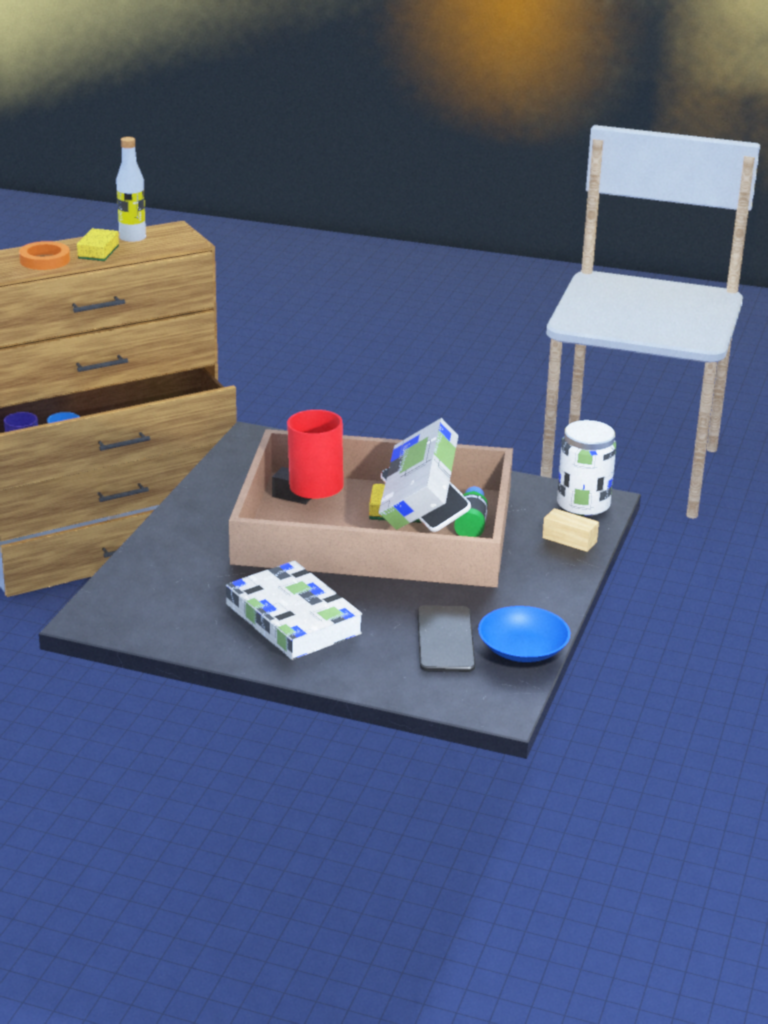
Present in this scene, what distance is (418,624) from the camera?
8.313 feet

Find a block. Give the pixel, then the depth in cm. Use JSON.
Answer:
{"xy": [570, 529], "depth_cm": 273.3}

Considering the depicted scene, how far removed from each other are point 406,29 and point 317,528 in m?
3.542

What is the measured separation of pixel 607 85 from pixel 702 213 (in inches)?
20.29

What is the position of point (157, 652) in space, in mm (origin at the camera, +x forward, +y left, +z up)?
(2470, 312, -194)

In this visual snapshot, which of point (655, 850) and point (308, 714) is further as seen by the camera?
point (308, 714)

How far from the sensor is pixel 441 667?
2442 millimetres

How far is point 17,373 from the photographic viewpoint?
156.53 inches

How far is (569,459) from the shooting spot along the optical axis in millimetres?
2789

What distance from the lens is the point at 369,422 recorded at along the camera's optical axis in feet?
16.215

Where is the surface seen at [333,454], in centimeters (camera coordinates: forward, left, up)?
(274.8, 7.7, 8.8)

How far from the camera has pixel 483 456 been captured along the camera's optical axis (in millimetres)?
2861

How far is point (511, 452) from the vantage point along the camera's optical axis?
9.347 feet

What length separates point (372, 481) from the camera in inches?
114.36

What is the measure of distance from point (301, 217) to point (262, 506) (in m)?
3.539

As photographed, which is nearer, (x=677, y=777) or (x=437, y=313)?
(x=677, y=777)

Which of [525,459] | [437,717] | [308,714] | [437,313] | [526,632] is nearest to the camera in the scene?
[437,717]

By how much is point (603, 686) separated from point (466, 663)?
1.477 meters

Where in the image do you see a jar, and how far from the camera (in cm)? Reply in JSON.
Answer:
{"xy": [586, 468], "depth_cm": 278.1}
